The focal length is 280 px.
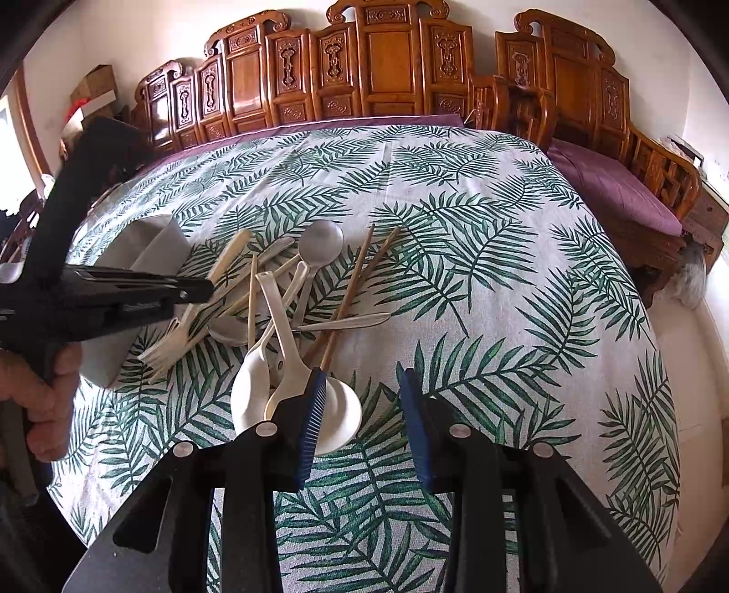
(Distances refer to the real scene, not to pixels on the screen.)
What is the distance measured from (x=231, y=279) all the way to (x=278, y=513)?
211 millimetres

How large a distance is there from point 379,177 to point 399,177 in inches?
1.09

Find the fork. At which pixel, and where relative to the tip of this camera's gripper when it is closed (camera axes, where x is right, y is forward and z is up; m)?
(168, 346), offset (-0.163, 0.063, 0.005)

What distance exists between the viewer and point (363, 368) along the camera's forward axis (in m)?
0.18

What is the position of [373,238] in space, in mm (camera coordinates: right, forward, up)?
(10, 269, 68)

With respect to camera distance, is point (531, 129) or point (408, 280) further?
point (531, 129)

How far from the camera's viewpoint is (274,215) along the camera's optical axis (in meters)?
0.32

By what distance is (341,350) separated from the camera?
0.19m

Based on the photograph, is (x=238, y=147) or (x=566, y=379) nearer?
(x=566, y=379)

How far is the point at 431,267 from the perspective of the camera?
23.7 centimetres

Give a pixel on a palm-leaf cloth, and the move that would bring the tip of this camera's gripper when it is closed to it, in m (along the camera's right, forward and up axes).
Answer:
[479,283], offset (0.096, 0.091, 0.057)

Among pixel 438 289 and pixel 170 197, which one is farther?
pixel 170 197

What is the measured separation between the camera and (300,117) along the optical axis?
3.493ft

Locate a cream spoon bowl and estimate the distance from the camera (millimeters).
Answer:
[342, 410], 157 millimeters

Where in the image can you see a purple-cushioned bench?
[611, 187]

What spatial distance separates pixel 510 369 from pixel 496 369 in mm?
11

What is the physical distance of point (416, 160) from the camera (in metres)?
0.39

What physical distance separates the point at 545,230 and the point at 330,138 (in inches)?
17.48

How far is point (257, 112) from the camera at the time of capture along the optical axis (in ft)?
3.50

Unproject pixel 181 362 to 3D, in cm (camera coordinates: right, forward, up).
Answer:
(-15.2, 19.8, -4.6)

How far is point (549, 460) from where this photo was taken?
0.202 feet
